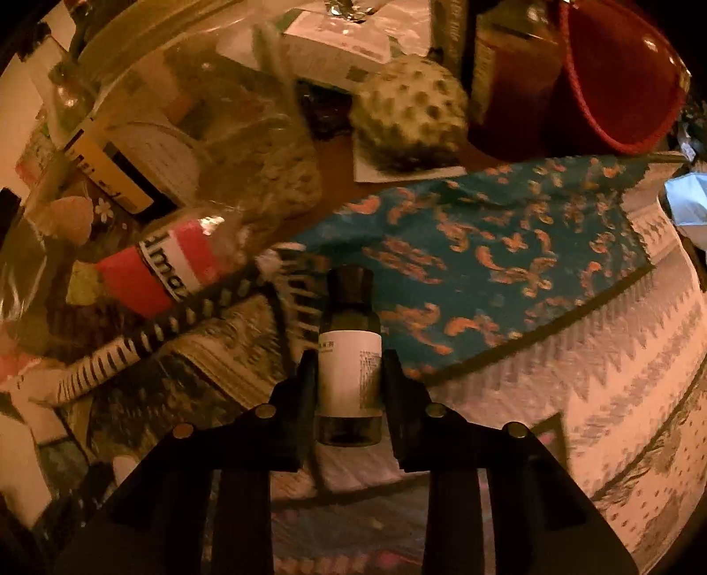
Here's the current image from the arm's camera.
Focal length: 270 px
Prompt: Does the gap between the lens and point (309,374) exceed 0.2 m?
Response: No

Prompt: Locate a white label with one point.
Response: (349,371)

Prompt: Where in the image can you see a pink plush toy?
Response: No pink plush toy in this image

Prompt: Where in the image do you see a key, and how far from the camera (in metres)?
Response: Not in the image

